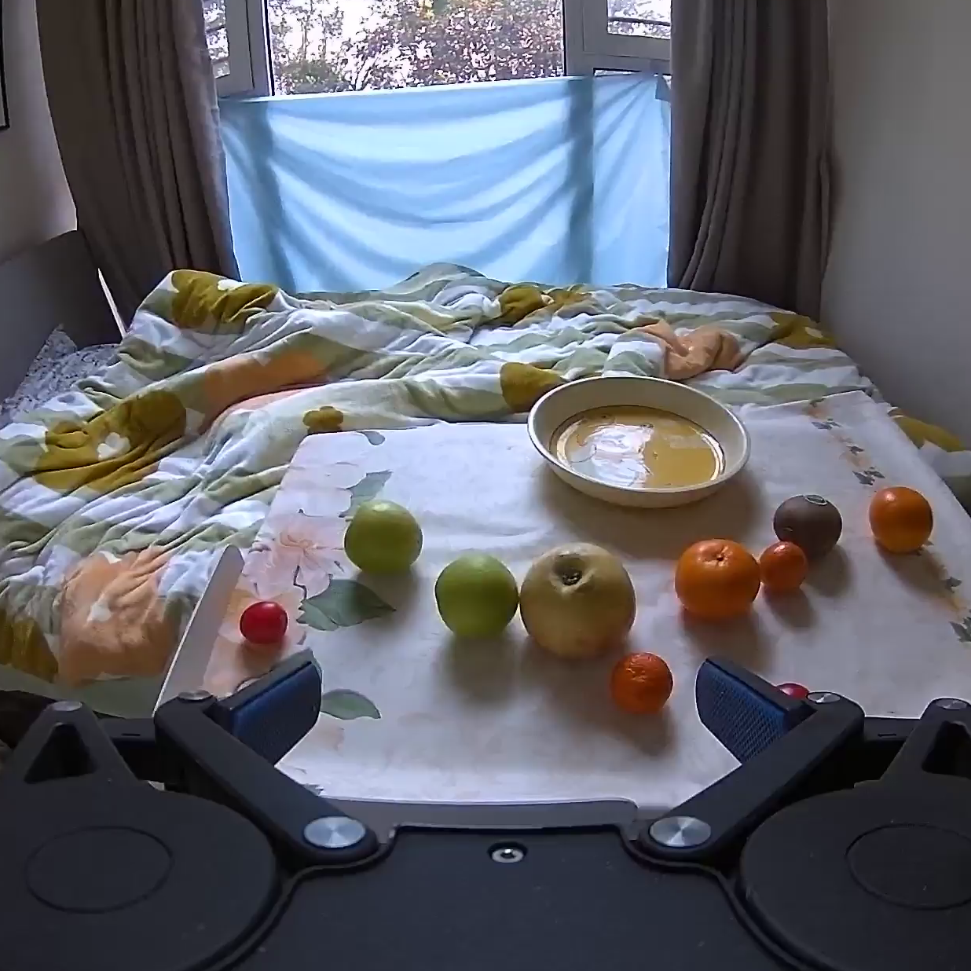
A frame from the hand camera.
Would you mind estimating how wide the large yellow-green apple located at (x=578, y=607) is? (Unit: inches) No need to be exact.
About 3 in.

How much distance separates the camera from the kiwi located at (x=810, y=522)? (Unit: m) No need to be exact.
About 0.40 m.

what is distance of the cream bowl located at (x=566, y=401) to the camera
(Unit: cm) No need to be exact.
About 55 cm.

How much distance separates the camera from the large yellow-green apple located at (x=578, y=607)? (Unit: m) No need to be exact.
About 0.33 m.

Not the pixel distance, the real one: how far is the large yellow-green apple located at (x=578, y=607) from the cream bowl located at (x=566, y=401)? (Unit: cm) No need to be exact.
About 28 cm.

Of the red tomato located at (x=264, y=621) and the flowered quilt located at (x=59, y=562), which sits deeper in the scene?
The flowered quilt.

